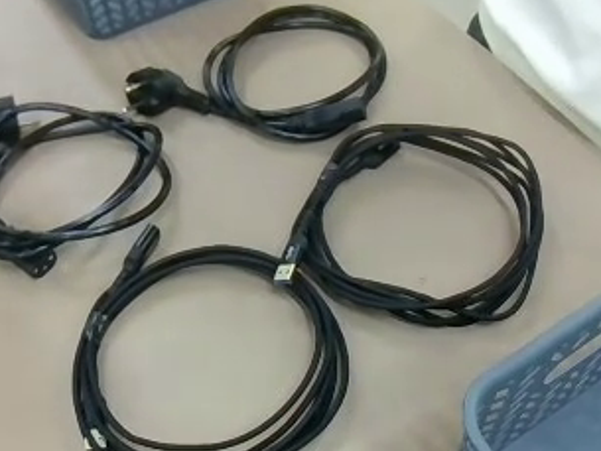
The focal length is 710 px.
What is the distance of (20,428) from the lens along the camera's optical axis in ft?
1.323

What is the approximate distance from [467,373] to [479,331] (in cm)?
3.1

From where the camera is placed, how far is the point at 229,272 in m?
0.473

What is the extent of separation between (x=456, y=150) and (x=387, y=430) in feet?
0.712

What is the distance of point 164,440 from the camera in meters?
0.400

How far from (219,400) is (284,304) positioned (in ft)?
0.257

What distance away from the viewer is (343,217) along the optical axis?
1.645ft

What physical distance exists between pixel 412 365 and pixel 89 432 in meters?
0.200

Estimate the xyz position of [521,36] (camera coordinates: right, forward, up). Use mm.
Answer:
(184, 564, 160)

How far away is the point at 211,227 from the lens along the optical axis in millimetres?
497

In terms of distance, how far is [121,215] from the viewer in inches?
19.83

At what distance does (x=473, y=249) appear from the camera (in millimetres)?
485

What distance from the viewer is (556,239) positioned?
491 millimetres

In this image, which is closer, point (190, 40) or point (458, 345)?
point (458, 345)

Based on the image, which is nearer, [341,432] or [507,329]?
[341,432]

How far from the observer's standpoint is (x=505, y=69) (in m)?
0.603

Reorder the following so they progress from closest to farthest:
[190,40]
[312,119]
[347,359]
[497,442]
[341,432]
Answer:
[497,442]
[341,432]
[347,359]
[312,119]
[190,40]

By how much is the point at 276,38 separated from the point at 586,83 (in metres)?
0.269

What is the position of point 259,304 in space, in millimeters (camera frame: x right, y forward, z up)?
(-27, 458, -51)

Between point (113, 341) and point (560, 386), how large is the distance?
274 mm

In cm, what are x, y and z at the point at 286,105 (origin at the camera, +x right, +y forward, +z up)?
(-1.0, 57.3, 9.8)

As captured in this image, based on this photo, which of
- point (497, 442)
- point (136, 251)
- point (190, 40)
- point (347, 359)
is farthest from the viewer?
point (190, 40)

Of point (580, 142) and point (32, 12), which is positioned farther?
point (32, 12)
